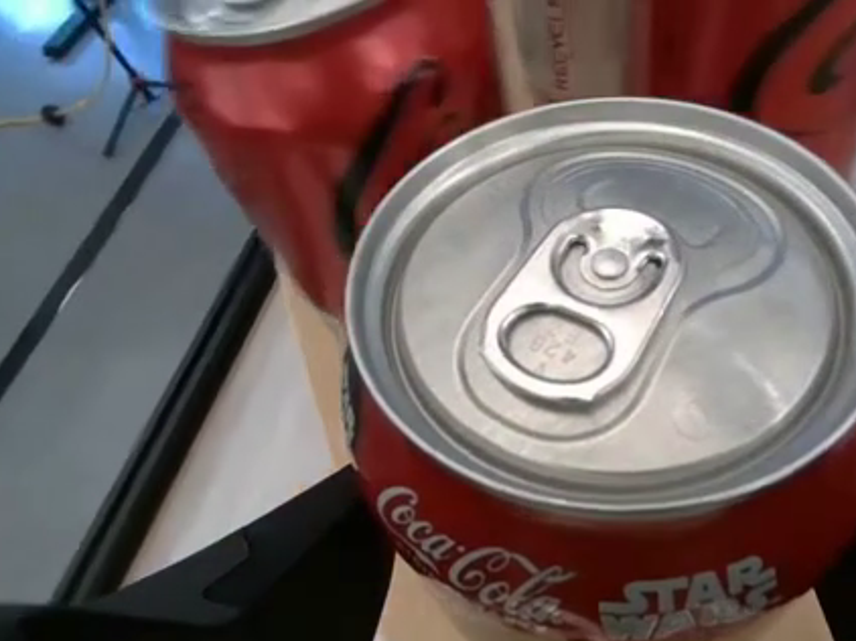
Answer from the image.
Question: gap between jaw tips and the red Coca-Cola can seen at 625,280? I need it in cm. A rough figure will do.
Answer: roughly 5 cm

